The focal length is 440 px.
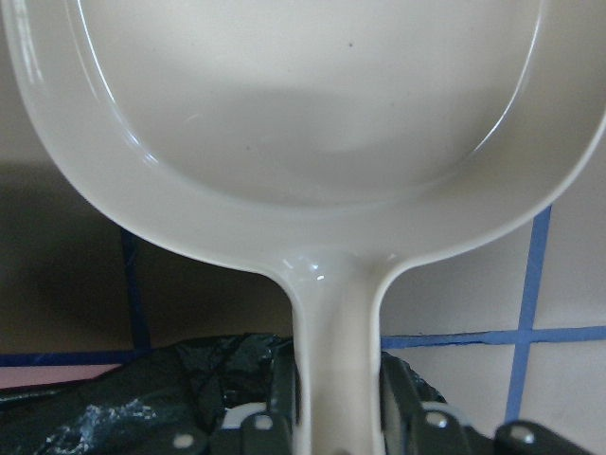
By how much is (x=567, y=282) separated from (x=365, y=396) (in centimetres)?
19.5

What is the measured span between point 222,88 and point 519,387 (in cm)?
26.3

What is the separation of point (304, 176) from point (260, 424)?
0.119m

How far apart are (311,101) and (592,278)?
21.2 cm

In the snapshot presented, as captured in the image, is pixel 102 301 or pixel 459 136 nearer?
pixel 459 136

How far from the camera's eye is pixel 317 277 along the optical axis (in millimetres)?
156

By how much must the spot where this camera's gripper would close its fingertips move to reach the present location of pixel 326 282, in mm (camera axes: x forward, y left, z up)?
(-5, 4, 38)

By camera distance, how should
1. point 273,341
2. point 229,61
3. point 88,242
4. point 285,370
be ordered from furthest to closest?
point 88,242 → point 273,341 → point 229,61 → point 285,370

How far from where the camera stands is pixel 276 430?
0.357 ft

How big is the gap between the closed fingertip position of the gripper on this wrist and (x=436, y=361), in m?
0.144

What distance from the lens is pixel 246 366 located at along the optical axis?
20.4cm

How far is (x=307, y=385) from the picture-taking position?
14.3 cm

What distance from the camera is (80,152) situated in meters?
0.157

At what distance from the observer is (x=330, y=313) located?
0.151 m

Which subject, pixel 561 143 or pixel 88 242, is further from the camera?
pixel 88 242

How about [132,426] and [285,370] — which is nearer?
[285,370]

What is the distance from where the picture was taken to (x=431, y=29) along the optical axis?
194 millimetres

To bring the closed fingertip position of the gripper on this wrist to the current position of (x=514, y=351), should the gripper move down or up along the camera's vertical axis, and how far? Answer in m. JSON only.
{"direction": "down", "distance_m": 0.022}

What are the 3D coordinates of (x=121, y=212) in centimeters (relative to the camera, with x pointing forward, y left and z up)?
(14.9, 6.2, 0.5)

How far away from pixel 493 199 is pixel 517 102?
5.7cm

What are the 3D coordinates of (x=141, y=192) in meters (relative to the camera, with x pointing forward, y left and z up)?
(0.169, 0.063, 0.013)

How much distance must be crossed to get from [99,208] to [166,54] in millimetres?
84

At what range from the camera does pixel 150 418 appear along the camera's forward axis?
0.171 meters

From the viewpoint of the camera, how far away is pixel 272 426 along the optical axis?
0.110 m

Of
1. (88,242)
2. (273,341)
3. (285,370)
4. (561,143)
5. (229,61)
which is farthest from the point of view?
(88,242)

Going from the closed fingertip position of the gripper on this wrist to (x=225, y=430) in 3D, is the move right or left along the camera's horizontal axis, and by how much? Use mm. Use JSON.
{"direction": "left", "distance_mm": 32}

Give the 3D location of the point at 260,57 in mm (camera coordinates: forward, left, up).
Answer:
(193, 19, 75)
